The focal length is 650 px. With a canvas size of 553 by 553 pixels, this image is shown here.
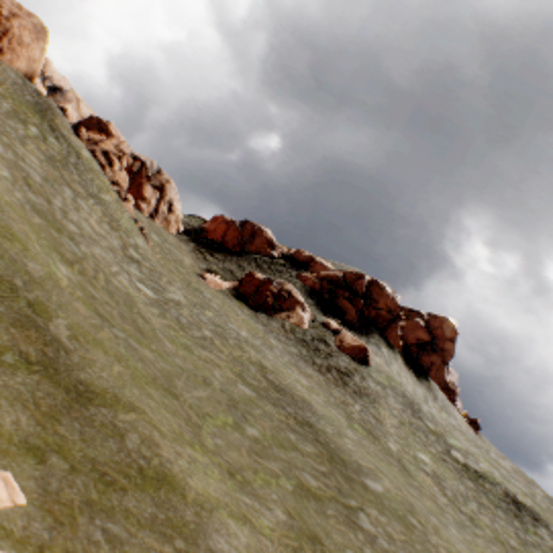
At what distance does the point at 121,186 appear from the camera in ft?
164

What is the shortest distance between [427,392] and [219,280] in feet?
78.1

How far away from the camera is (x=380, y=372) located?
167 ft

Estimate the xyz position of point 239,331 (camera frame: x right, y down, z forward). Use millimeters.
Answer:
(-2266, 3532, 41124)

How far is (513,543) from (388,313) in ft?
85.1

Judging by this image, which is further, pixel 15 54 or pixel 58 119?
pixel 15 54

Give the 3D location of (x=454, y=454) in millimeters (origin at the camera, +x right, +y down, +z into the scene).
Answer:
(12605, 12622, 45700)

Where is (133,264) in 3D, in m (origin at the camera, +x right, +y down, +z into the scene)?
(-7.98, -0.63, 36.89)

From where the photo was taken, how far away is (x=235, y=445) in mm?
23083

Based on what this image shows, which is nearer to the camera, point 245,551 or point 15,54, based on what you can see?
point 245,551

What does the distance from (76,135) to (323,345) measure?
23.8 meters

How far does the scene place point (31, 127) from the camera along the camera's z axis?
40032 mm

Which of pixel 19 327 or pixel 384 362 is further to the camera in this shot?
pixel 384 362

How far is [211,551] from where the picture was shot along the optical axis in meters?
14.9

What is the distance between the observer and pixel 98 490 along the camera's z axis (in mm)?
14470

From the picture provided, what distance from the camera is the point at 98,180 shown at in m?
43.7

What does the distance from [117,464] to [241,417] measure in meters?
10.6

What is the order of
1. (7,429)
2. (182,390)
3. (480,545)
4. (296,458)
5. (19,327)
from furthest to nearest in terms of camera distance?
(480,545), (296,458), (182,390), (19,327), (7,429)

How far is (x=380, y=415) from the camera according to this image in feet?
141

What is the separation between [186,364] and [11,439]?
545 inches

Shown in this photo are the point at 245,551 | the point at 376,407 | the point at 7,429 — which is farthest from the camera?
the point at 376,407

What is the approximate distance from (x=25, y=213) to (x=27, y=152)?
35.4ft

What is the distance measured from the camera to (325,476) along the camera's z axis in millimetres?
25617
